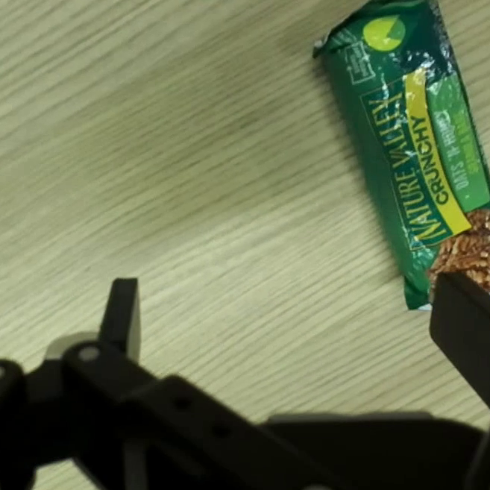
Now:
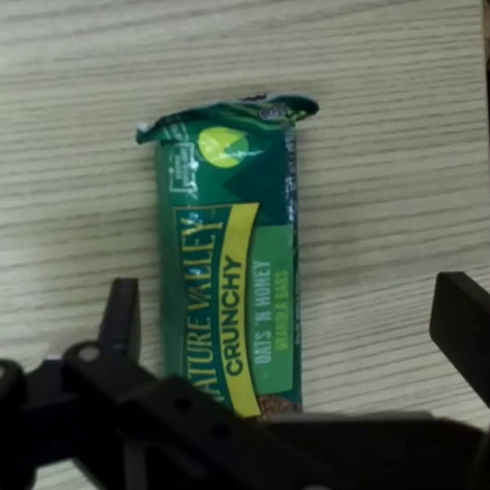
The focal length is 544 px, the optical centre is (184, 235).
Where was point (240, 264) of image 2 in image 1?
[424, 119]
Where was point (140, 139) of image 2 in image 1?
[316, 54]
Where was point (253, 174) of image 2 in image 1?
[413, 45]
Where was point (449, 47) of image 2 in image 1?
out of view
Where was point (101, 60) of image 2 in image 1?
[259, 6]
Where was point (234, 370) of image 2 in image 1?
[442, 200]
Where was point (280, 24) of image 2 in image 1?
out of view
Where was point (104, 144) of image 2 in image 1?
[281, 69]
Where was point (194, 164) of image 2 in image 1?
[366, 56]
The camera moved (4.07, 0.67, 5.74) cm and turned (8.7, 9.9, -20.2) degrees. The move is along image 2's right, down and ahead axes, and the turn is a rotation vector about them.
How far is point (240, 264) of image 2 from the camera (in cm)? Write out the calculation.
Match in image 1: (424, 119)
Lens distortion: small
Corrected for the turn = (424, 119) rotated by (-8.7, -9.9, 20.2) degrees = (328, 274)
Shift in x = 328 - 240 = 88 px
Pixels from centre = 328 - 184 = 144 px
Depth = (focal length · move right - pixels from centre · move ahead) / shift = (544 · 4.07 - 144 · 5.74) / 88 = (2214.08 - 826.56) / 88 = 1387.52 / 88 = 15.8 cm
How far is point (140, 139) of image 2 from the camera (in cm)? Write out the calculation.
Match in image 1: (316, 54)
Lens distortion: small
Corrected for the turn = (316, 54) rotated by (-8.7, -9.9, 20.2) degrees = (255, 181)
Shift in x = 255 - 140 = 115 px
Pixels from centre = 255 - 184 = 71 px
Depth = (focal length · move right - pixels from centre · move ahead) / shift = (544 · 4.07 - 71 · 5.74) / 115 = (2214.08 - 407.54) / 115 = 1806.54 / 115 = 15.7 cm
